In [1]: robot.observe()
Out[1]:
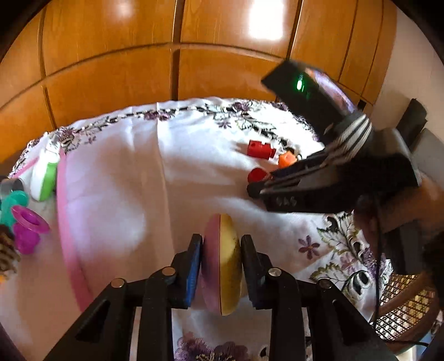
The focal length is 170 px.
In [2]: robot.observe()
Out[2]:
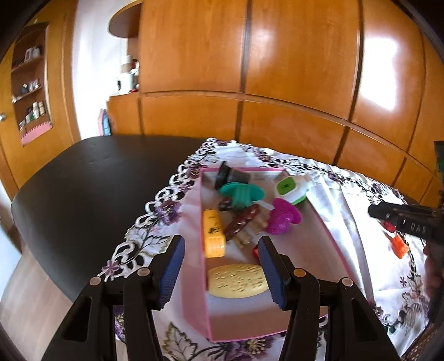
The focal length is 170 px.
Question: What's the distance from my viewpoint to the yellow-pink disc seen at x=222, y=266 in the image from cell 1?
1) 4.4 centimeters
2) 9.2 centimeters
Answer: 2) 9.2 centimeters

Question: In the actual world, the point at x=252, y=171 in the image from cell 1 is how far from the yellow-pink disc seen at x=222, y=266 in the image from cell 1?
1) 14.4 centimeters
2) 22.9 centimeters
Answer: 1) 14.4 centimeters

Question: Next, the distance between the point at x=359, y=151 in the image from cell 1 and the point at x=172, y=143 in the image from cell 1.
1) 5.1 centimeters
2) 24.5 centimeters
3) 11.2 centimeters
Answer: 2) 24.5 centimeters

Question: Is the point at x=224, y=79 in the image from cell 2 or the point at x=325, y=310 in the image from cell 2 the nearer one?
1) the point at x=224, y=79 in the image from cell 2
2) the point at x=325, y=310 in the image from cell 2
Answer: 2) the point at x=325, y=310 in the image from cell 2

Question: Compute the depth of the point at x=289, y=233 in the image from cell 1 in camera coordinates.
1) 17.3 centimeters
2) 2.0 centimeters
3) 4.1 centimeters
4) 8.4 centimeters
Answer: 1) 17.3 centimeters

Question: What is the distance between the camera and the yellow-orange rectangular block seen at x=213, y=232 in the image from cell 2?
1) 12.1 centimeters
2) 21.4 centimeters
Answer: 2) 21.4 centimeters

